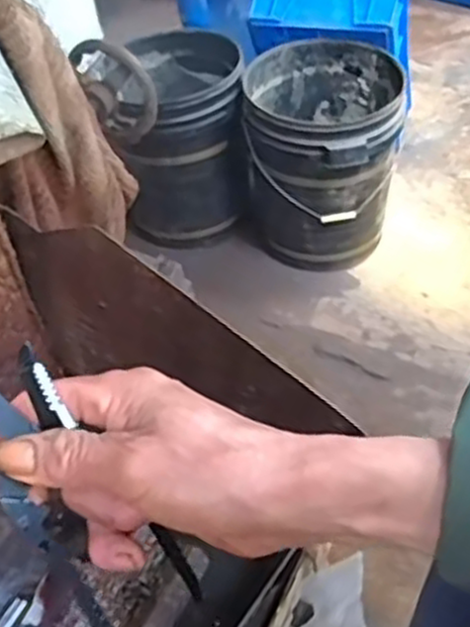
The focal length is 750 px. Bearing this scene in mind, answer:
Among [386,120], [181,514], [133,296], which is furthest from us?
[386,120]

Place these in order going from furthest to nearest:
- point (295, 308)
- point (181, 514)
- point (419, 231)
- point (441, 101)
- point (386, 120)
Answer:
point (441, 101) → point (419, 231) → point (295, 308) → point (386, 120) → point (181, 514)

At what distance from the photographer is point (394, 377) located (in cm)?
160.9

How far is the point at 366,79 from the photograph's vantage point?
6.050 ft

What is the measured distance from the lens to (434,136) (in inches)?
89.77

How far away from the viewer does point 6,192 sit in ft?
2.06

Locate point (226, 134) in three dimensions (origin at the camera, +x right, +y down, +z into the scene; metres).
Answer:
(-0.021, -0.417, 1.772)

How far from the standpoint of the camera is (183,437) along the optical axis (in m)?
0.30

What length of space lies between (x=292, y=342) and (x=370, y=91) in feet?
2.15

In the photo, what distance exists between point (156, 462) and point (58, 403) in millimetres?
58

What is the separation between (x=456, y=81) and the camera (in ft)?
8.18

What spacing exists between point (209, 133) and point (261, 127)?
0.512 ft

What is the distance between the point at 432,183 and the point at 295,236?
532 millimetres

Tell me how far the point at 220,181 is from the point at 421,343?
0.62m

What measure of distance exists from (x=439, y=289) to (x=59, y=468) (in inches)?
63.09

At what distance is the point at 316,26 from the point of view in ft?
5.86

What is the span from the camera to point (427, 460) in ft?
1.00

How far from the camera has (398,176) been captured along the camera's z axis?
217.7cm

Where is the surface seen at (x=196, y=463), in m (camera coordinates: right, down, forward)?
(-0.015, 0.060, 0.298)

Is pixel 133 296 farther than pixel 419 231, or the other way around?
pixel 419 231

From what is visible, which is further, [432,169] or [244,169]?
[432,169]

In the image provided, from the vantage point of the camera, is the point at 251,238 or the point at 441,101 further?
the point at 441,101

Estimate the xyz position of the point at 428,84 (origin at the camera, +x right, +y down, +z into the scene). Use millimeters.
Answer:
(638, -751, 2505)
